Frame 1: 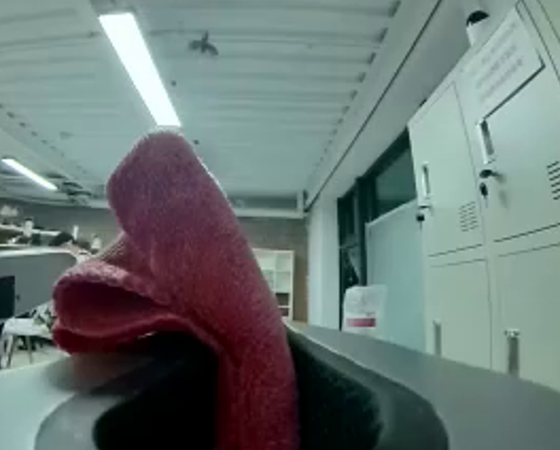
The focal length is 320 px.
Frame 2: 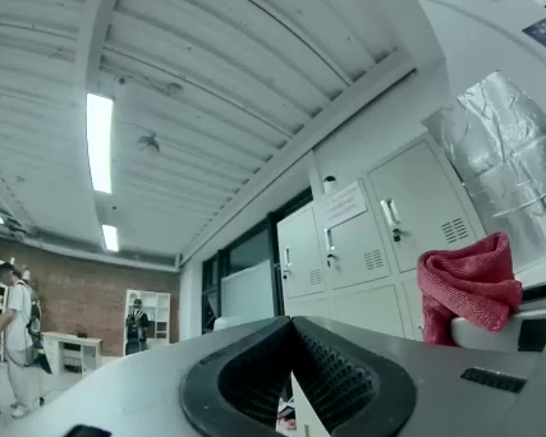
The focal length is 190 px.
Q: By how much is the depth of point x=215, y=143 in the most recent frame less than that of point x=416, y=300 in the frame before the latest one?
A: 64 cm
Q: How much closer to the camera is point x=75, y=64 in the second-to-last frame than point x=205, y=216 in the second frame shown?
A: 120 cm
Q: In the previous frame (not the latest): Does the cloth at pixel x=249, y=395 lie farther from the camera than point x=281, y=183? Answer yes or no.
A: no
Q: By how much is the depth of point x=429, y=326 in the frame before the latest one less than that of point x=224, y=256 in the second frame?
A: 284 cm
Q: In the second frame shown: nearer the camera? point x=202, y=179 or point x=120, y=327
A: point x=202, y=179
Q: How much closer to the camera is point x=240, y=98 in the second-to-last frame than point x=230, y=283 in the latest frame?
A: 50 cm
